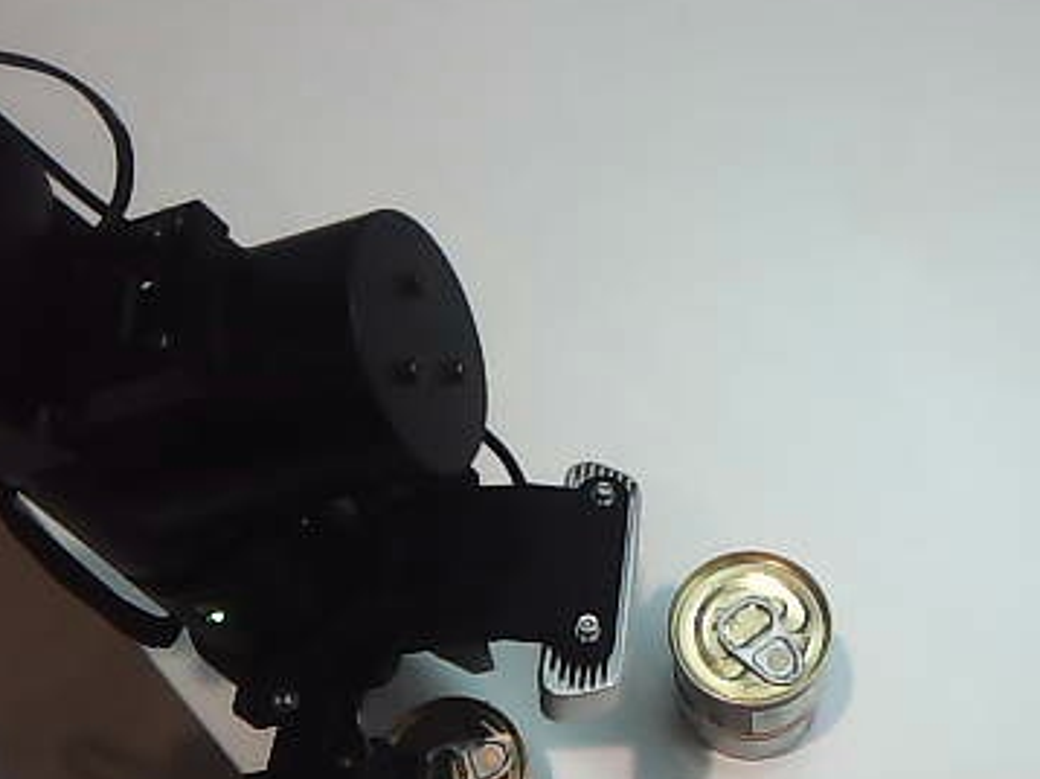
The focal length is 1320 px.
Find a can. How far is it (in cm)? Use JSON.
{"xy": [750, 620], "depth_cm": 43.3}
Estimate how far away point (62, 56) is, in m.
0.64
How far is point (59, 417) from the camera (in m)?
0.29
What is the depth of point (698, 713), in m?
0.46
